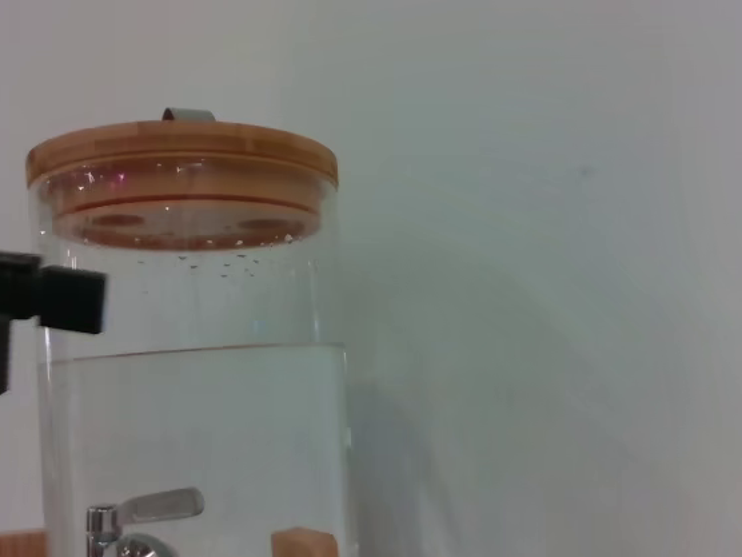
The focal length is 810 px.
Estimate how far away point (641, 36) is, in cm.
43.1
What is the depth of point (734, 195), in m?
0.40
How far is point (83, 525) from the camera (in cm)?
35.3
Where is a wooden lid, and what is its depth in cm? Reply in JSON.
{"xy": [143, 139], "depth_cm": 35.0}
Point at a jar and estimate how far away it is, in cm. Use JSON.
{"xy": [208, 386], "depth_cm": 35.7}
